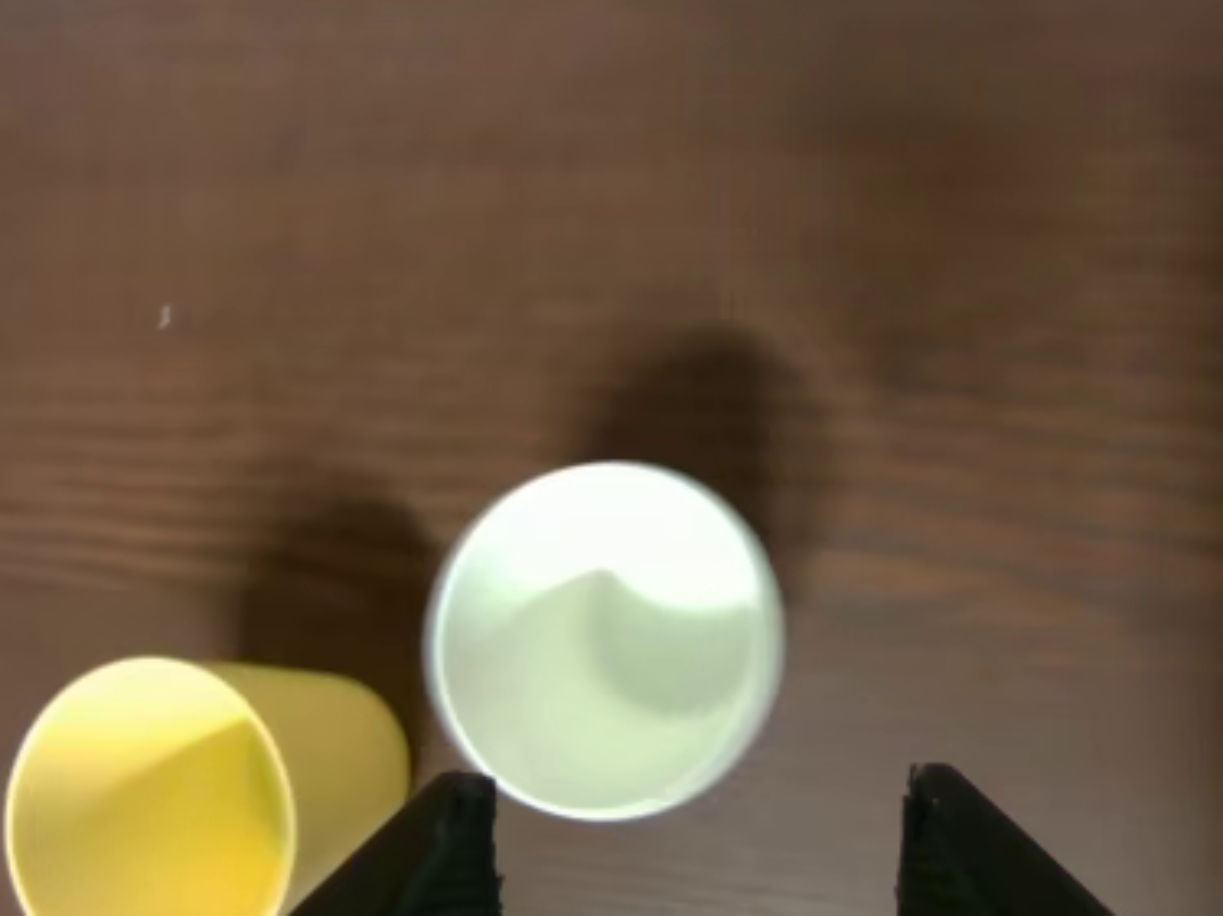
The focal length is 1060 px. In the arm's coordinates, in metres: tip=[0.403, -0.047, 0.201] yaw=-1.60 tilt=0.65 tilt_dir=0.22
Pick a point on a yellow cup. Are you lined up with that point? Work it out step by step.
Yellow cup: at (213, 774)
Where the gripper would land if it went straight down: (806, 694)
Gap right in the image ≈ -0.168 m
Gap up in the image ≈ -0.026 m
Image right, in the arm's axes = (cos(yaw), sin(yaw)) = (cos(-1.60), sin(-1.60)) = (-0.029, -1.000)
Image up, in the arm's axes = (-sin(yaw), cos(yaw)) = (1.000, -0.029)
Move = gap right × image right + gap up × image up = -0.168 × (-0.029, -1.000) + (-0.026) × (1.000, -0.029) = (-0.021, 0.169) m
Goal = tip + move = (0.403, -0.047) + (-0.021, 0.169) = (0.382, 0.122) m
Length of the move = √((-0.021)² + 0.169²) = 0.170 m
Lined up (within 0.02 m)? 0.170 ≥ 0.02, so no
